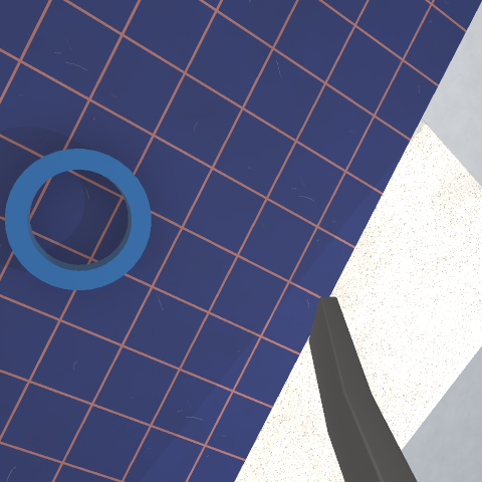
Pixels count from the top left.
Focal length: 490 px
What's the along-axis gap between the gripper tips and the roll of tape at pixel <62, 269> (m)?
0.164 m.
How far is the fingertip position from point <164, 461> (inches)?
13.4 in.
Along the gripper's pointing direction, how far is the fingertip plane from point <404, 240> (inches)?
9.8 in.
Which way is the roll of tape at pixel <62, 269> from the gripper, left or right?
Left.
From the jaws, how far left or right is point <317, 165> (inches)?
5.0 in to the right.
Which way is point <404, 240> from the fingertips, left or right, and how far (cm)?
21.8 cm to the right.
